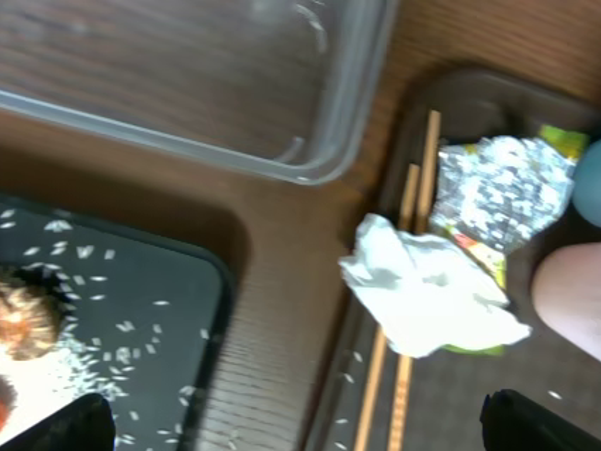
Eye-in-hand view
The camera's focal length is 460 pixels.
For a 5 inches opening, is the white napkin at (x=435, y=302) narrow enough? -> Yes
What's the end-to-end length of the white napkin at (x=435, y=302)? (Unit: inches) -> 3.9 inches
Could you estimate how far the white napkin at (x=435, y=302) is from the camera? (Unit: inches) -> 10.0 inches
